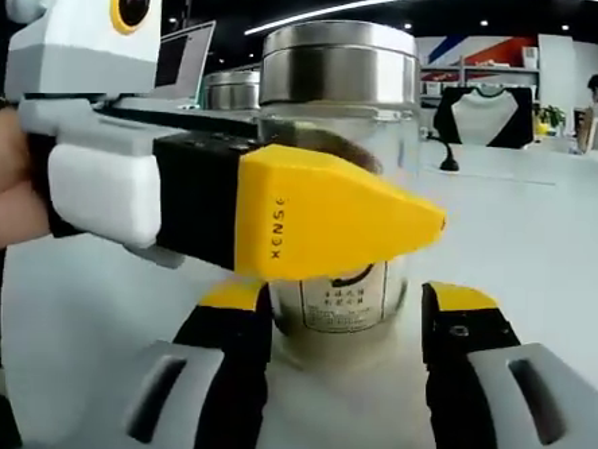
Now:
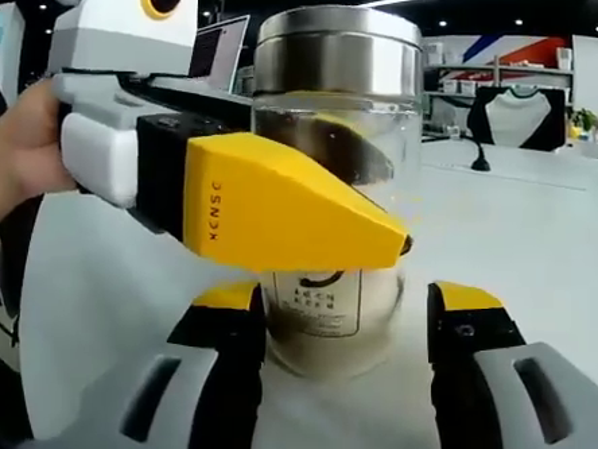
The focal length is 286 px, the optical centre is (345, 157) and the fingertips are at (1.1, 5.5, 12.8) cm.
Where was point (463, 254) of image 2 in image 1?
[444, 255]
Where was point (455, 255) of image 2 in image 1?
[437, 257]
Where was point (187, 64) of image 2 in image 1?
[153, 77]
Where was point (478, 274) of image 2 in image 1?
[465, 272]
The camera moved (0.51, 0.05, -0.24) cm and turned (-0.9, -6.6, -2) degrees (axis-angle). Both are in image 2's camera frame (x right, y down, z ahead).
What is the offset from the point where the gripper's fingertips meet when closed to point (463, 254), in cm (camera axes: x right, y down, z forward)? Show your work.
In image 1: (444, 255)
Lens distortion: too large to triangulate
Depth by eye ≈ 18.5 cm
Right of the camera ≈ 8.5 cm
Down from the camera ≈ 7.0 cm
Offset = (right, down, depth) − fingertips = (8.5, 7.0, 18.5) − (1.1, 5.5, 12.8) = (7.4, 1.5, 5.7) cm
Would the fingertips close on that exact spot? no
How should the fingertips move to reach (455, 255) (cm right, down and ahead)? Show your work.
In image 1: (437, 257)
Lens distortion: too large to triangulate
Depth by eye ≈ 18.4 cm
Right of the camera ≈ 7.8 cm
Down from the camera ≈ 7.0 cm
Offset = (right, down, depth) − fingertips = (7.8, 7.0, 18.4) − (1.1, 5.5, 12.8) = (6.7, 1.5, 5.6) cm
Would the fingertips close on that exact spot? no
